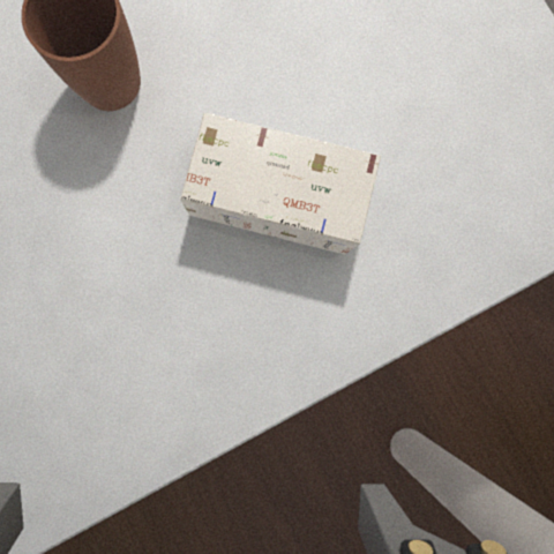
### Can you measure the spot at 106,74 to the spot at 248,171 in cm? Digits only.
12

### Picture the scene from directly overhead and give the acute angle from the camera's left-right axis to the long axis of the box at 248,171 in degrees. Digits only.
14

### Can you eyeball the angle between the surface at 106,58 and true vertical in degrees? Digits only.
1

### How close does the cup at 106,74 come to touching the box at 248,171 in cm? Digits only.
6

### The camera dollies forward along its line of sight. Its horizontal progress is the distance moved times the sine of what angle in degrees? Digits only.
6

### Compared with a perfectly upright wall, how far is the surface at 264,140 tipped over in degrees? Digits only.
90

